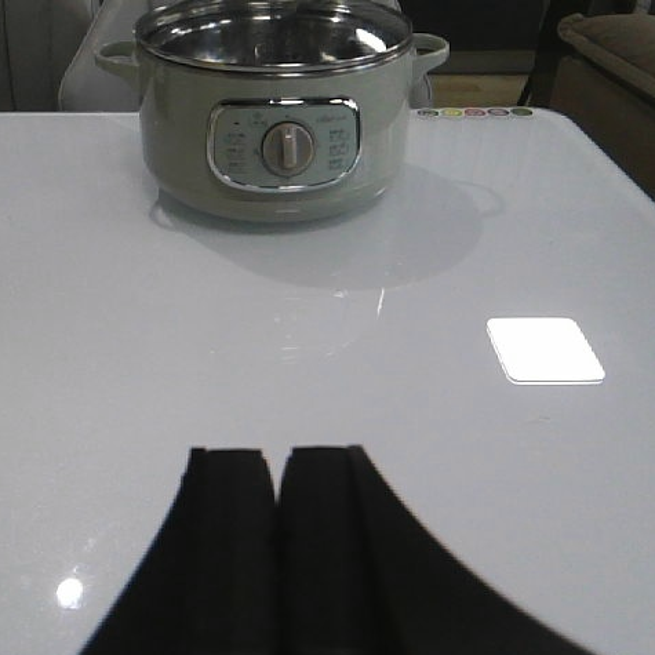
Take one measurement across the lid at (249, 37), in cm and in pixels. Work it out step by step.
Real size ≈ 22.9 cm
Endpoints: (137, 37), (411, 37)
Size in pixels = 411 - 137 = 274 px
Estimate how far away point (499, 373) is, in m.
0.443
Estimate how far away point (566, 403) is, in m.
0.422
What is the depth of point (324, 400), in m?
0.420
